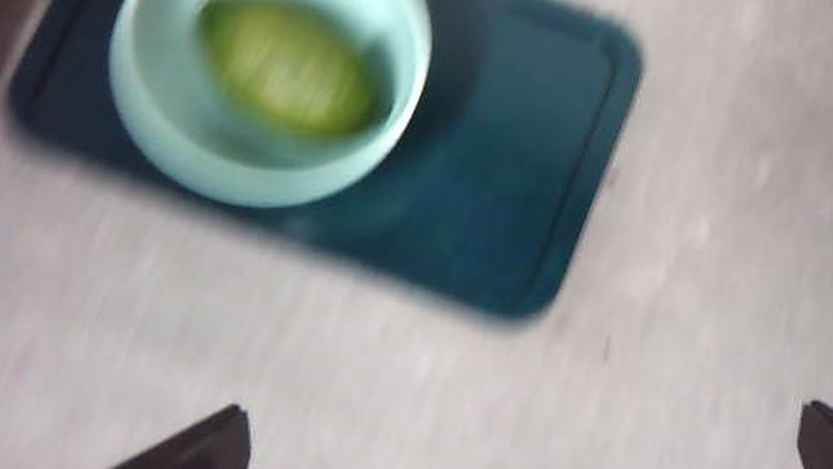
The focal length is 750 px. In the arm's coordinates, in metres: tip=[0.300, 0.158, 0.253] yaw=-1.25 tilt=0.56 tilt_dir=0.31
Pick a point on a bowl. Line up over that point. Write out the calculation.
Bowl: pixel (178, 148)
Where the gripper would land: (519, 405)
Error right in the picture ≈ -0.140 m
Error up in the picture ≈ 0.102 m
Picture right, in the arm's axes = (cos(yaw), sin(yaw)) = (cos(-1.25), sin(-1.25)) = (0.315, -0.949)
Picture up, in the arm's axes = (-sin(yaw), cos(yaw)) = (0.949, 0.315)
Move = error right * picture right + error up * picture up = -0.140 * (0.315, -0.949) + 0.102 * (0.949, 0.315) = (0.053, 0.165) m
New position = tip + move = (0.300, 0.158) + (0.053, 0.165) = (0.353, 0.323) m
Distance to move = sqrt(0.053^2 + 0.165^2) = 0.173 m
Lined up before moving (within 0.02 m)? 0.173 >= 0.02, so no
